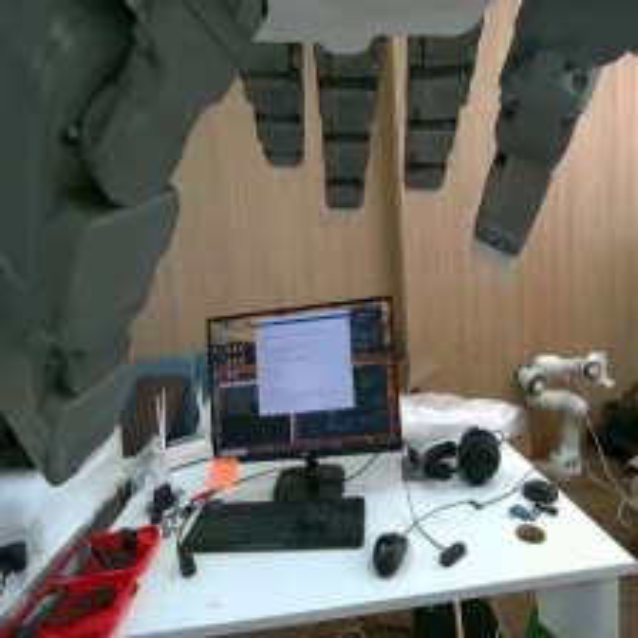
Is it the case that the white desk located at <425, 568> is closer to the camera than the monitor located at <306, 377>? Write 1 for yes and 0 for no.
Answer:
1
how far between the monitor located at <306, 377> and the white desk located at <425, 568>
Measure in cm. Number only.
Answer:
46.8
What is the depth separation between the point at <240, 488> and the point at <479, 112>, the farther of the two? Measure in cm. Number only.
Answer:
132.8
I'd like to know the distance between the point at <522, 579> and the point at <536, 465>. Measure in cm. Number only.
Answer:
202.0
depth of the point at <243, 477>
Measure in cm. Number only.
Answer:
120.2
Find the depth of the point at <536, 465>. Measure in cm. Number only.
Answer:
246.2
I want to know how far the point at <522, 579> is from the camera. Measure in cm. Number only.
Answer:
72.9
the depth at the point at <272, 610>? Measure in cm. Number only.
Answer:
72.9
